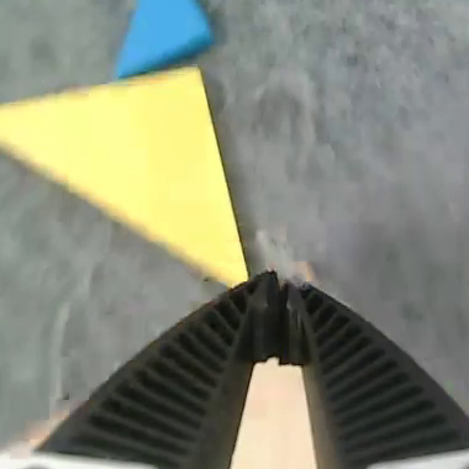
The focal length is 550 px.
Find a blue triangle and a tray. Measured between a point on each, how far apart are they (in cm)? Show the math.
Blue triangle: at (164, 10), depth: about 18.7 cm
Tray: at (272, 431), depth: about 18.0 cm
Offset across the image: about 14.3 cm
Depth offset = 18.7 - 18.0 = 0.7 cm
Total distance = sqrt(offset across the image^2 + depth offset^2) = sqrt(14.3^2 + 0.7^2) = 14.3 cm
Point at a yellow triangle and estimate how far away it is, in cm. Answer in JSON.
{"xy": [140, 170], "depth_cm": 18.6}
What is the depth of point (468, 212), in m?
0.200
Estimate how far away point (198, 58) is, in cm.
19.3
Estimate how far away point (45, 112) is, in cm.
18.4
